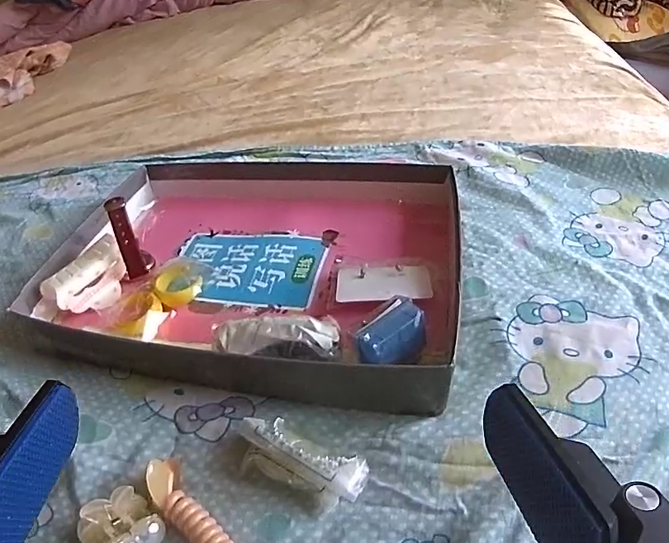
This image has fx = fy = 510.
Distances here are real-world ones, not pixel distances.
| point-to-point distance the spot at pixel (550, 285)–the spot at pixel (472, 488) | 16 cm. |
| lens-to-spot at pixel (365, 80) distance | 70 cm. |
| deeper of the spot at pixel (106, 470) and the spot at pixel (90, 316) | The spot at pixel (90, 316). |
